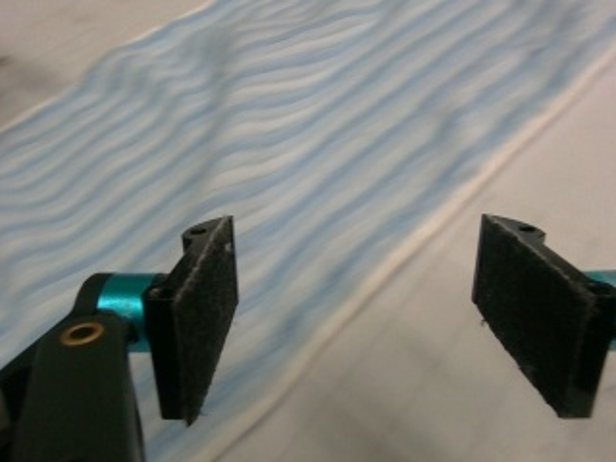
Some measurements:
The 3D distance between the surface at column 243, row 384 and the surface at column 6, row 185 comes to 17.9 cm.
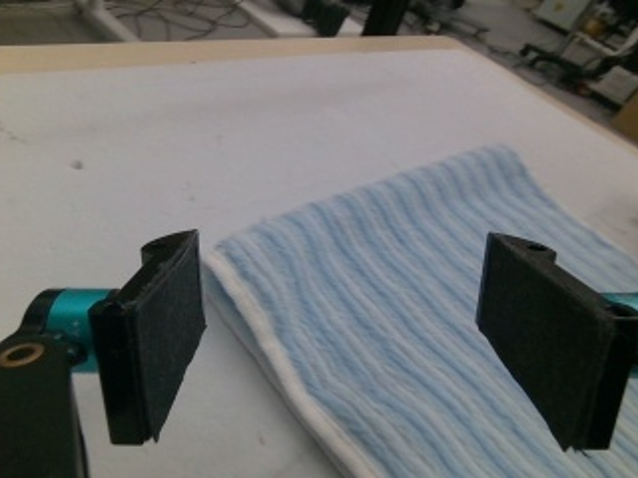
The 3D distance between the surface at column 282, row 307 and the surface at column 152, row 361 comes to 11.7 cm.
